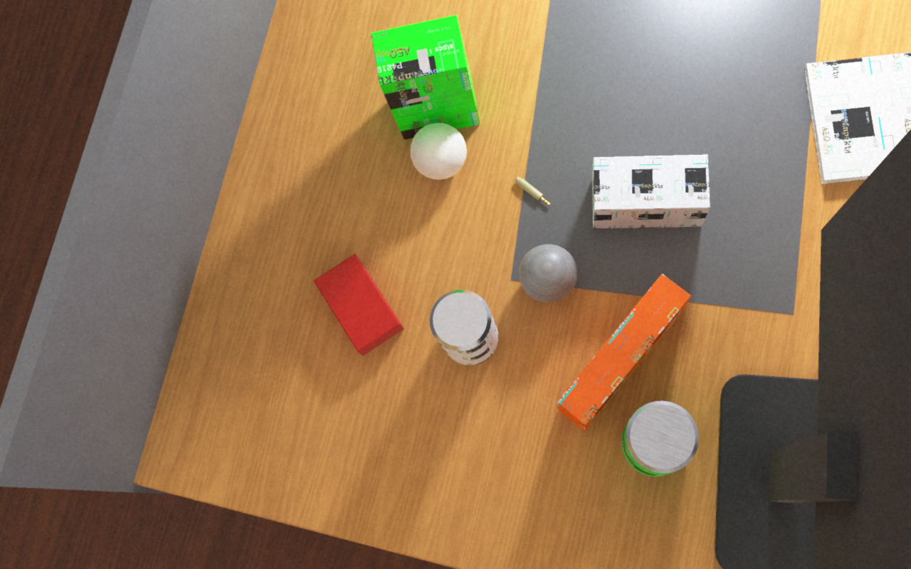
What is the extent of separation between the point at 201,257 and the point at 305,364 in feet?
0.623

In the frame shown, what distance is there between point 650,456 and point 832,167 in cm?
41.3

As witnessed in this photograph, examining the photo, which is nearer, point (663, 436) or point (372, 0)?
point (663, 436)

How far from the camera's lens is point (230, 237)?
4.272 feet

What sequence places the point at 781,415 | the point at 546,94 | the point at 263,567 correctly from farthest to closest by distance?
the point at 263,567, the point at 546,94, the point at 781,415

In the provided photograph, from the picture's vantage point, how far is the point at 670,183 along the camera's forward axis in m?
1.174

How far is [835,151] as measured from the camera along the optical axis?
122.9 cm

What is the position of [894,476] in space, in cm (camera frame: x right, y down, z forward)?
(33.0, 14.4, 80.2)

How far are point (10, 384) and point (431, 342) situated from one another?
18.43 inches

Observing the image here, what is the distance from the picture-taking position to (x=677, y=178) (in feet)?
3.854

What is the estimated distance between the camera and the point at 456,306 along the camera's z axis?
3.705 feet

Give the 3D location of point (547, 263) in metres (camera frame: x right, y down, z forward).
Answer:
(0.103, -0.023, 1.184)

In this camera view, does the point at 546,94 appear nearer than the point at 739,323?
No

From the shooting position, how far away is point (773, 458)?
1147 millimetres

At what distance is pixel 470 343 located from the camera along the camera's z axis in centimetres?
111.9

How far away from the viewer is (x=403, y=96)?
3.858 feet

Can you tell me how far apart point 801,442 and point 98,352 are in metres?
0.705
